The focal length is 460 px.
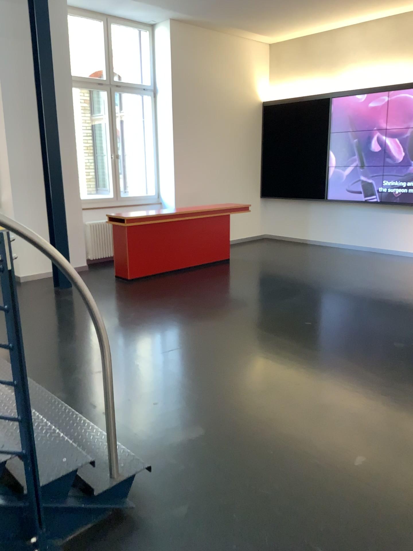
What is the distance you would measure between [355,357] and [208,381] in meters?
1.29

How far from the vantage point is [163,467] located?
244 centimetres

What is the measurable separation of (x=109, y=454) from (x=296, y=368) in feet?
6.30

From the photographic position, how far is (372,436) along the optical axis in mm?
2699

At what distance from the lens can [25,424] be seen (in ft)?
5.33

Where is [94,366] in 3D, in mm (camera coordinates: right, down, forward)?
(-903, 785, 3738)

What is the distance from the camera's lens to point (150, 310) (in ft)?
16.1

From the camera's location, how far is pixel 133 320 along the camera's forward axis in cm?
461

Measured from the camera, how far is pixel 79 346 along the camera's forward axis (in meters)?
4.18

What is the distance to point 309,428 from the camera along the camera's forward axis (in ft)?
9.16

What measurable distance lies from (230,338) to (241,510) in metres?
2.16

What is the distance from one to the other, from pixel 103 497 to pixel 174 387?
132 cm

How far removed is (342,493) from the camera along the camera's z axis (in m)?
2.24

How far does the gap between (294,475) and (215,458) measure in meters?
0.43

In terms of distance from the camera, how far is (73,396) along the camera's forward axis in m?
3.06

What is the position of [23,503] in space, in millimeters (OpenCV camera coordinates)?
(-704, 906, 1777)

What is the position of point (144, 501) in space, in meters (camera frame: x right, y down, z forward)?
(-0.29, 1.11, 2.20)
